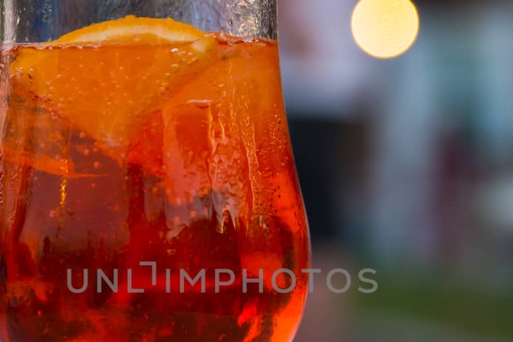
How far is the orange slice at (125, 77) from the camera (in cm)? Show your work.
Opposite edges: (10, 63), (213, 63)
Physical size ≈ 4.7 cm
Size in the image = 213 - 10 = 203 px
Focal length ≈ 1960 px
Depth = focal length × physical size / size in the image = 1960 × 4.7 / 203 = 45.4 cm
